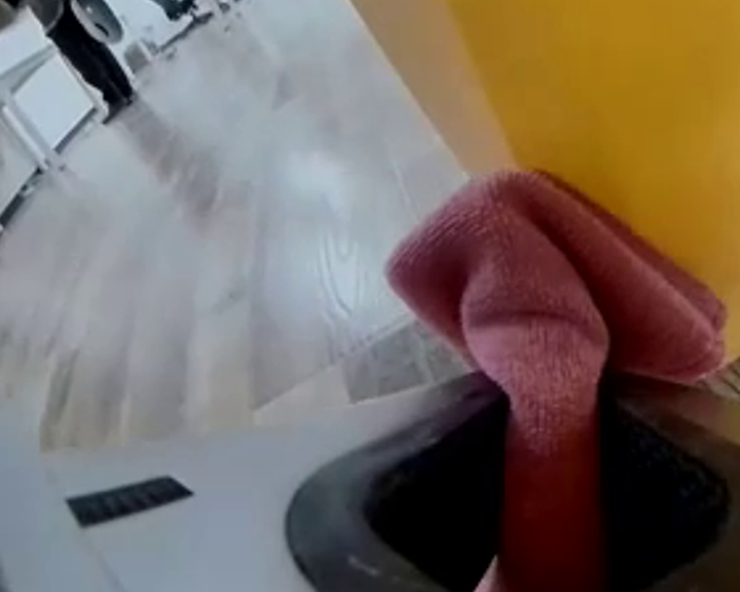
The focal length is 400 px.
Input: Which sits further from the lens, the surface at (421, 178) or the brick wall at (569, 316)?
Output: brick wall not visible
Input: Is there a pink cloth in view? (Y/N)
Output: Y
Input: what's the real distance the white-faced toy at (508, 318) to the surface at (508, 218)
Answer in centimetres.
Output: not in this picture
